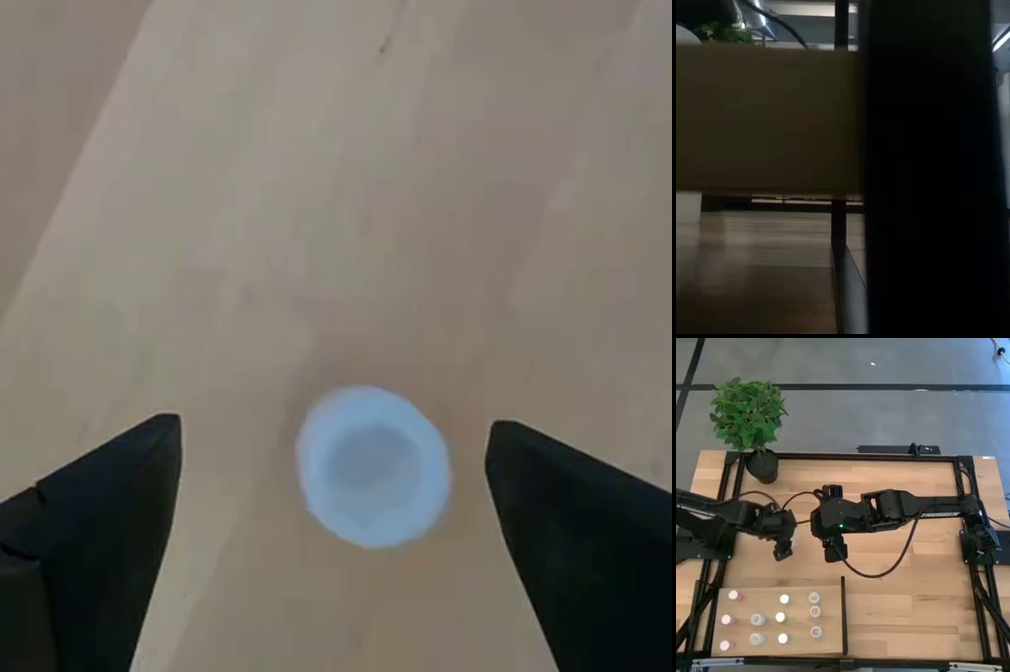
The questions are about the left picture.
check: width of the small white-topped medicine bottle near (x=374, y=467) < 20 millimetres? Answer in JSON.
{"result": false}
